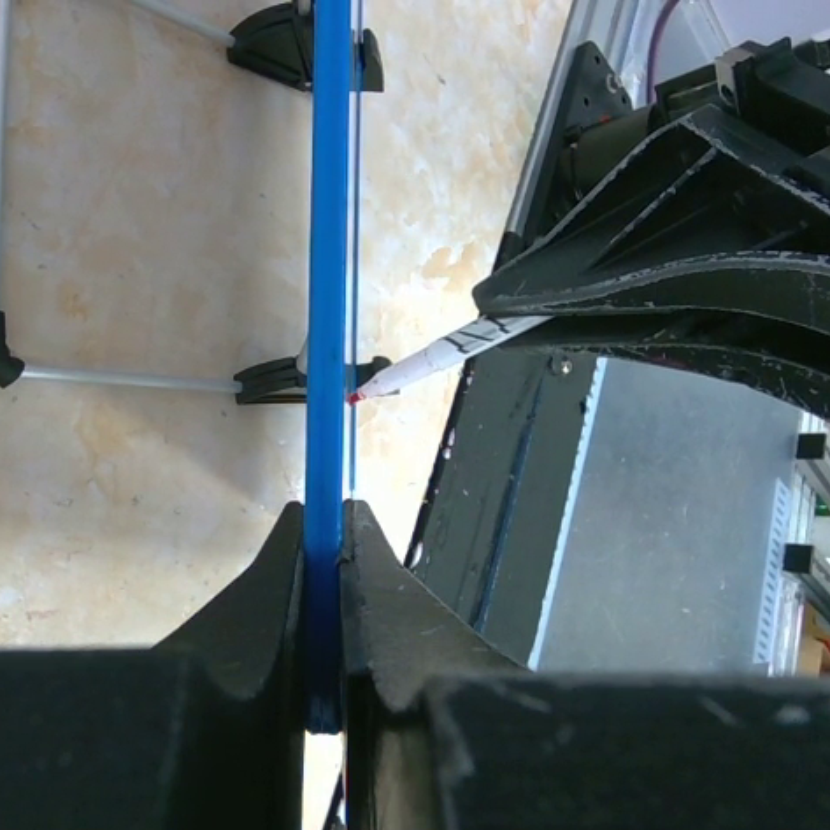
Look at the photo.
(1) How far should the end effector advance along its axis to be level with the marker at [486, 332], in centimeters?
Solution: 9.8 cm
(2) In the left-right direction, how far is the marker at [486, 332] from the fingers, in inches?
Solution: right 2.0 in
